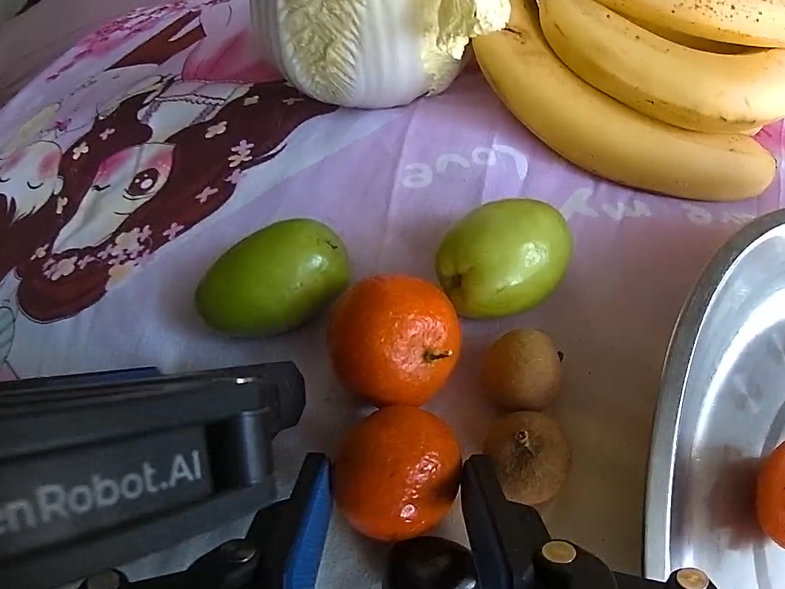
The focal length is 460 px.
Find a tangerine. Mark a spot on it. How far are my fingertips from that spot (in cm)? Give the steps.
Where the fingertips would meet: pixel (395, 471), depth ≈ 12.9 cm
Tangerine: pixel (398, 467), depth ≈ 10.8 cm
Ahead = object depth - fingertip depth = 10.8 - 12.9 = -2.1 cm
Right of the fingertips ≈ 0.0 cm
Down from the fingertips ≈ -0.7 cm
Straight-line distance = √(ahead² + right² + down²) = √((-2.1)² + 0.0² + (-0.7)²) = 2.2 cm
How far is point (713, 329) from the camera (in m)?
0.116
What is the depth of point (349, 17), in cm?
14.2
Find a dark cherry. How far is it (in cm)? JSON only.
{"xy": [430, 577], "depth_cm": 10.4}
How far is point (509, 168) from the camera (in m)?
0.177
